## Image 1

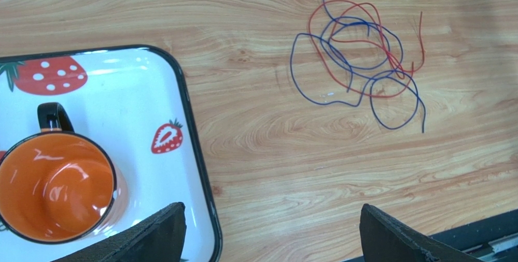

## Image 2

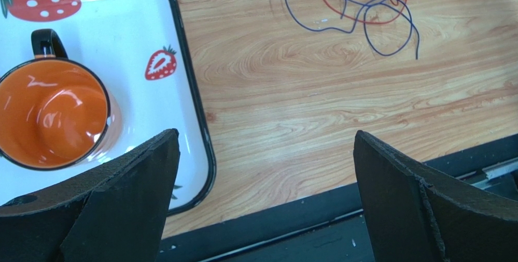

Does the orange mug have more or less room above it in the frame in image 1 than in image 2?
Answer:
more
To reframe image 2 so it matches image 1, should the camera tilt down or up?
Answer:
up
